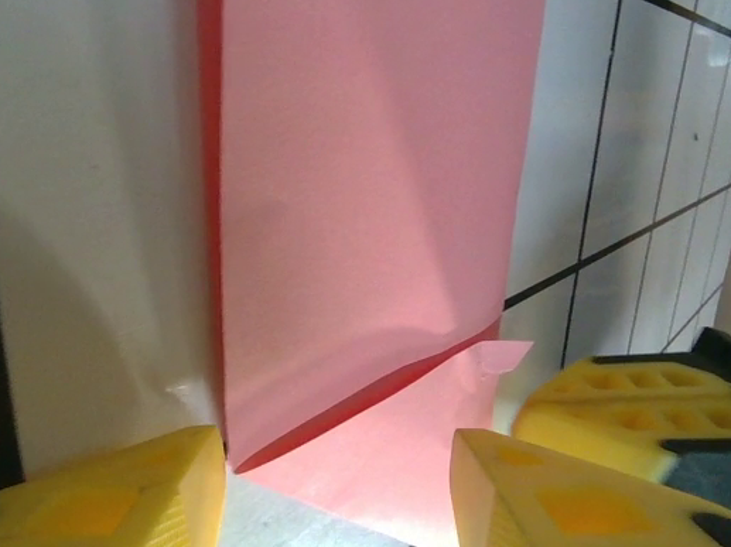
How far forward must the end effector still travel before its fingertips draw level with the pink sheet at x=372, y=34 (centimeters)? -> About 4.3 centimeters.
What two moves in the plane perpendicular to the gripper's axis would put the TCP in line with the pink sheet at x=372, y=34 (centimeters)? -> 0.7 centimeters to the right, 6.2 centimeters up.
